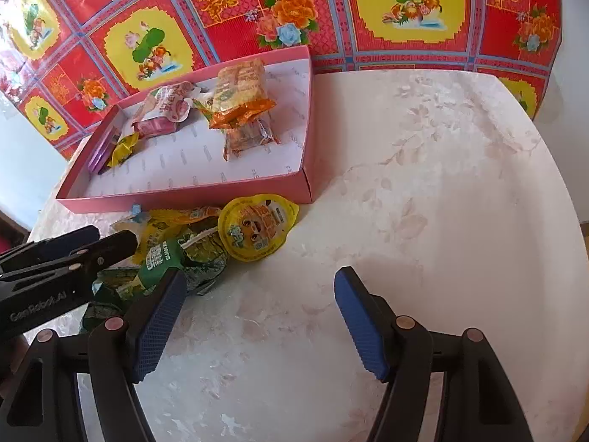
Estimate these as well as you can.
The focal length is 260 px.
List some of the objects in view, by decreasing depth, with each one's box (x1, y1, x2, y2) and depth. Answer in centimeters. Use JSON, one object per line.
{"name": "yellow wrapped candy", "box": [108, 132, 139, 168], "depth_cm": 25.2}
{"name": "pink snack package", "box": [132, 81, 201, 138], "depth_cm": 24.1}
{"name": "pink cardboard box", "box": [56, 46, 315, 213], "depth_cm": 22.0}
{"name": "yellow snack package", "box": [132, 207, 221, 264], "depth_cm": 17.3}
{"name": "orange wrapped cracker", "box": [209, 58, 275, 129], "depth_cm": 17.3}
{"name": "yellow snack package", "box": [218, 194, 299, 262], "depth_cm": 14.3}
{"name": "green snack package", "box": [80, 267, 150, 333], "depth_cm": 13.8}
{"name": "green snack package", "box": [138, 228, 228, 295], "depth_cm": 12.6}

